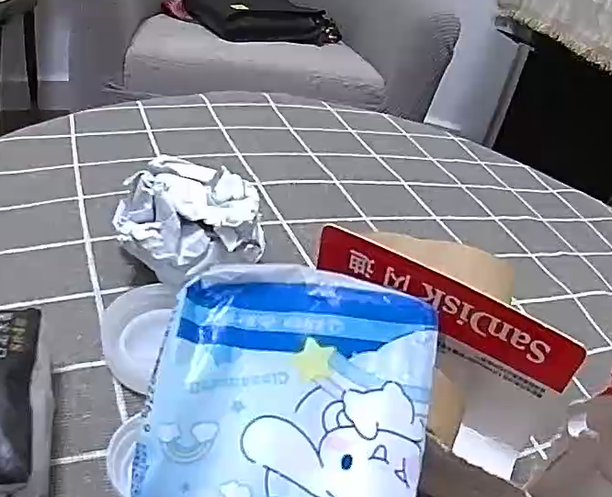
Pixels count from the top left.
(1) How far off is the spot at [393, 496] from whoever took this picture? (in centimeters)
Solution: 10.0 cm
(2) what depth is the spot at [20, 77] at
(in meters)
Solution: 1.487 m
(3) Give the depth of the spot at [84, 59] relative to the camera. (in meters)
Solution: 0.929 m
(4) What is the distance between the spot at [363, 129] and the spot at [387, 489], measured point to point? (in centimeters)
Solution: 28.1 cm
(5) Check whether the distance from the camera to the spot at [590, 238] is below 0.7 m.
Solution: yes
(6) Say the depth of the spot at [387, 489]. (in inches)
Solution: 4.0 in
